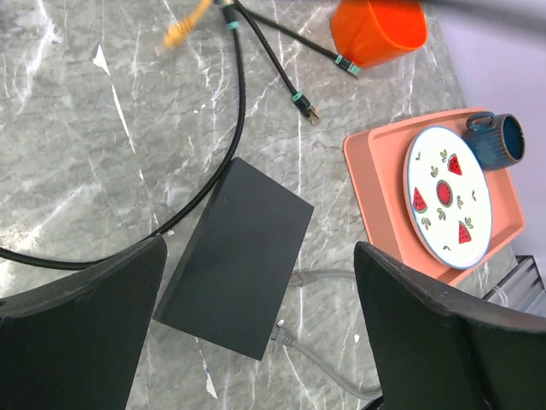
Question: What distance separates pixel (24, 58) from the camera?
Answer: I'd say 25.9 cm.

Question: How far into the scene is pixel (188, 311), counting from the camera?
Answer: Estimated at 26.8 cm.

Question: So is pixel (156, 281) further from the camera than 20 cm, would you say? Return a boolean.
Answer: false

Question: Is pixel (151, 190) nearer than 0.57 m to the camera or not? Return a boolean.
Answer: true

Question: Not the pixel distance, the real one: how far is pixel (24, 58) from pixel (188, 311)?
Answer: roughly 23.7 cm

